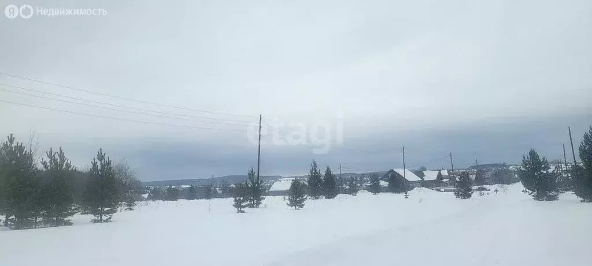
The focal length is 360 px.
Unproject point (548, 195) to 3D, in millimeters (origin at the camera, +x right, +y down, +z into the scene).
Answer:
(22181, 5475, 31297)

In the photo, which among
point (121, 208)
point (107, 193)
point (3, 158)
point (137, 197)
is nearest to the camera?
point (3, 158)

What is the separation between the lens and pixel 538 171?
32031 mm

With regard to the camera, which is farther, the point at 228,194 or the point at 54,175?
the point at 228,194

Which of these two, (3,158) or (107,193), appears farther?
(107,193)

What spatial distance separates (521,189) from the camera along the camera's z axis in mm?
59531

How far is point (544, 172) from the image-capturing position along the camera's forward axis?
31.9m

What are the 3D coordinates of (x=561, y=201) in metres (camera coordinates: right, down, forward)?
(22.34, 5.75, 30.08)

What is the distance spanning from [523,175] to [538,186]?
2343 millimetres

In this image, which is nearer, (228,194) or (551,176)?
(551,176)

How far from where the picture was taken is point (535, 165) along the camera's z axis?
3195cm

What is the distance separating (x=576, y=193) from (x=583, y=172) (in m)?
1.80

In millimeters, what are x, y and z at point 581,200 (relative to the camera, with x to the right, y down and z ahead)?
(21541, 5097, 26891)

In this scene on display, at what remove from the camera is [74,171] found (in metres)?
19.8

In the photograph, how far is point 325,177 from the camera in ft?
152

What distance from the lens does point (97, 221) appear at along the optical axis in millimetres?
19531

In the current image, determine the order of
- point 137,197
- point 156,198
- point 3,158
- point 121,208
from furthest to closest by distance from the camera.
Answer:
1. point 156,198
2. point 137,197
3. point 121,208
4. point 3,158

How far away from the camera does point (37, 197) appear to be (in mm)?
17250

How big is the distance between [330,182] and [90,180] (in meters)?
31.0

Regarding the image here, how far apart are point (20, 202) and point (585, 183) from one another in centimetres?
3497

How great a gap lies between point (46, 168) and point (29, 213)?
2.57 meters

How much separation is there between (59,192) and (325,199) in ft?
97.8

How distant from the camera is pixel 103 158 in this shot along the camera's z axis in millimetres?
20578
